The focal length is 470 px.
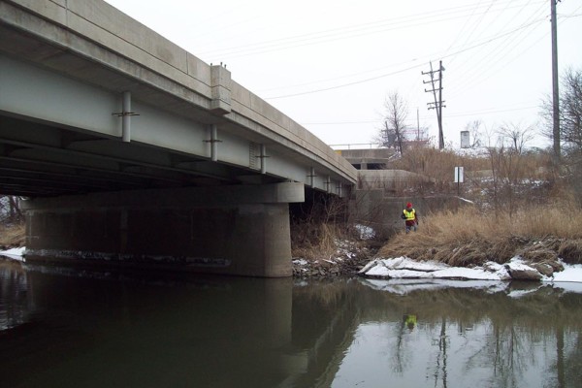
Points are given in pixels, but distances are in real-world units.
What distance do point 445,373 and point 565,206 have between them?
14285 millimetres

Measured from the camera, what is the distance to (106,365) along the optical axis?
7793mm

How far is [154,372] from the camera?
7.33 meters

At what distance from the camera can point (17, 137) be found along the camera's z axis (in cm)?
877

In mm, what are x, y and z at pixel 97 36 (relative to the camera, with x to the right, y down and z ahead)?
(-2695, -2195, 6562)

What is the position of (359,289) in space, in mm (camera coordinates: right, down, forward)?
(2172, 3035, 14969)

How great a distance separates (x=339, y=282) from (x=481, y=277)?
4.75m

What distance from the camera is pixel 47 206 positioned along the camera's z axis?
2584cm

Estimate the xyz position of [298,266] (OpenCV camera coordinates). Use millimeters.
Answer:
(286, 2837, 18500)

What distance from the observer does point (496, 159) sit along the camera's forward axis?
26.3 m

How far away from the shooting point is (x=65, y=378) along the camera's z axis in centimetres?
714

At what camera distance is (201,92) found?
932 centimetres

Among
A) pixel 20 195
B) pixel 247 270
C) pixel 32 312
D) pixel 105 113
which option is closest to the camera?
pixel 105 113

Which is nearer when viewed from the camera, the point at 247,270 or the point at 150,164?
the point at 150,164

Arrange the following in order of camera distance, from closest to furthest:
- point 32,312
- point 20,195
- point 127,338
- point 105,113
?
1. point 105,113
2. point 127,338
3. point 32,312
4. point 20,195

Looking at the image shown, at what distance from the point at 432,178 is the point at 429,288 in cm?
1191

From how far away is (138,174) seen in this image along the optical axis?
572 inches

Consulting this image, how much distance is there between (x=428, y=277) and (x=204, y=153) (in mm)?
9579

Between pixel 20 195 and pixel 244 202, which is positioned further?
pixel 20 195

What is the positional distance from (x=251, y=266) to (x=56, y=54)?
12086 millimetres

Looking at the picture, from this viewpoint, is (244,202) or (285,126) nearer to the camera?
(285,126)

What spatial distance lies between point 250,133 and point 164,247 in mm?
9798

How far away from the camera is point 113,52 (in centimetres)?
698
